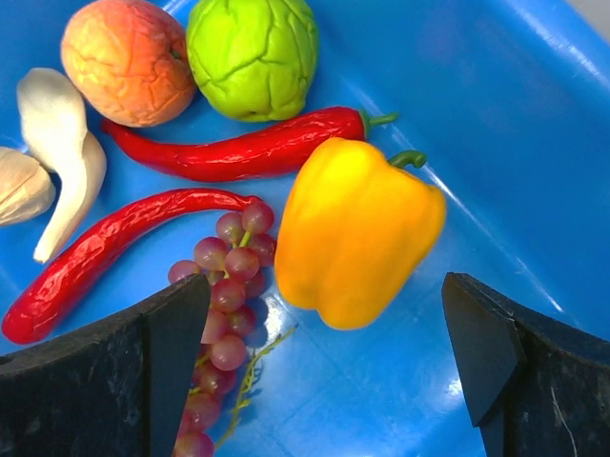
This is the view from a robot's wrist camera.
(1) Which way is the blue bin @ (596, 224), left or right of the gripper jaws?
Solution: Right
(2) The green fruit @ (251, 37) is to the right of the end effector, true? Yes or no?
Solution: No
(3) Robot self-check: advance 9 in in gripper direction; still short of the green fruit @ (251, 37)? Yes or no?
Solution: No
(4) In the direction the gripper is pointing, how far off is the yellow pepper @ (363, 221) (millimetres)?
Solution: ~34 mm
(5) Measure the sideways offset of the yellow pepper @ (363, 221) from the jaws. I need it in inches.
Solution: Right 0.6 in
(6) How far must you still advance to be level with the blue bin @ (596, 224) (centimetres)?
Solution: ~2.1 cm
